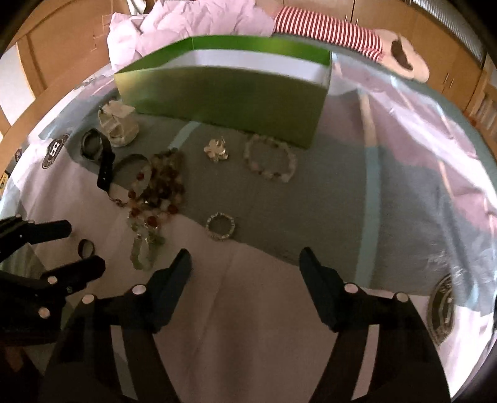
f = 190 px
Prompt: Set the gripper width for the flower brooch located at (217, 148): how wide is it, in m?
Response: approximately 0.020 meters

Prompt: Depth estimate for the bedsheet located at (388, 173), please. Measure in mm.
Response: approximately 163 millimeters

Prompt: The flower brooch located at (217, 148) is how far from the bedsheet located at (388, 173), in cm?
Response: approximately 18.1 centimeters

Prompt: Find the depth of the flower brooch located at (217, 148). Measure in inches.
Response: approximately 6.7 inches

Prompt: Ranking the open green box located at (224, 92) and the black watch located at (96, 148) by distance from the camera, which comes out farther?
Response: the black watch

